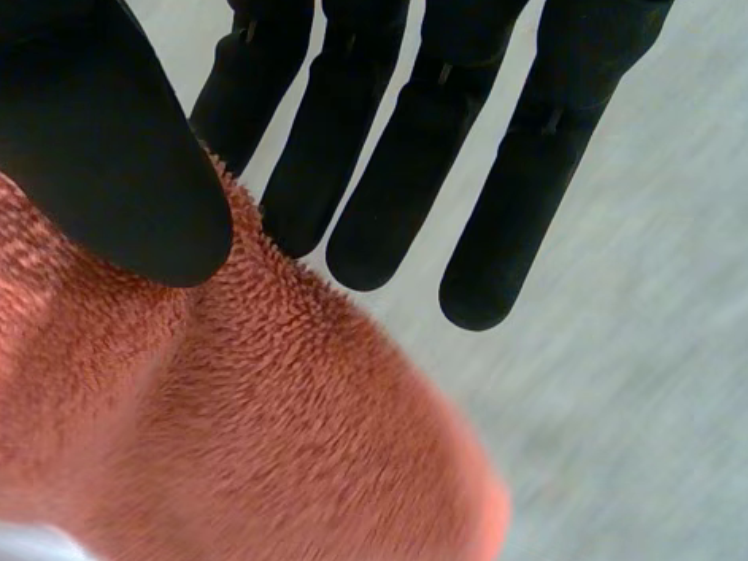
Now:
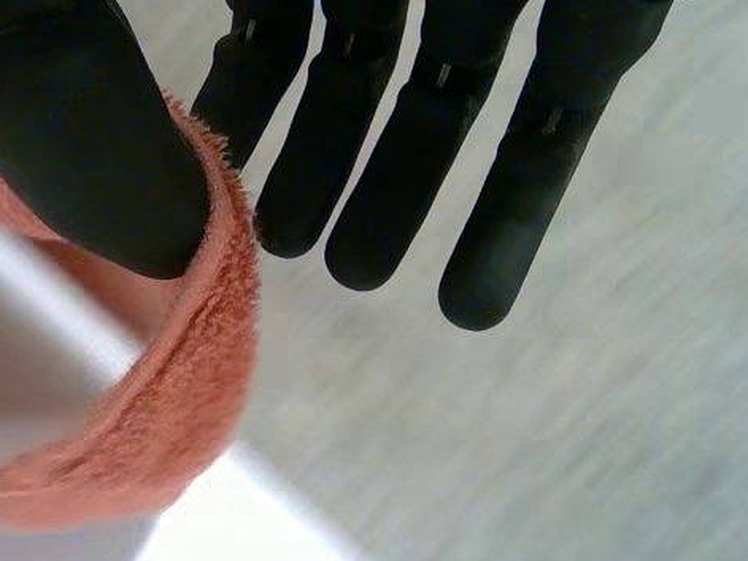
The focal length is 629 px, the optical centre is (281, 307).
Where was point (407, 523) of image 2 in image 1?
out of view
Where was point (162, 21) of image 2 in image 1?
hidden
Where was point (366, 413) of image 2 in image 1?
[582, 532]
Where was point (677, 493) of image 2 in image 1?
out of view
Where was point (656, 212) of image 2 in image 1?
out of view
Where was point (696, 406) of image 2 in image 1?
out of view
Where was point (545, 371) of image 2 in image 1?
out of view
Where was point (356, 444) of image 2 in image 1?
out of view
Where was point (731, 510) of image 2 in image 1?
out of view
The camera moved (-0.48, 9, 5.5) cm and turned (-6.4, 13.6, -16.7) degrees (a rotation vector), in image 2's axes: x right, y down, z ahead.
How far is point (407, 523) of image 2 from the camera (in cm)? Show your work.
Same point in image 1: out of view, so can't triangulate
Depth by eye ~ 57.8 cm
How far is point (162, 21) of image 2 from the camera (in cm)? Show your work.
Same point in image 1: hidden, so can't triangulate
Depth by eye ~ 55.0 cm
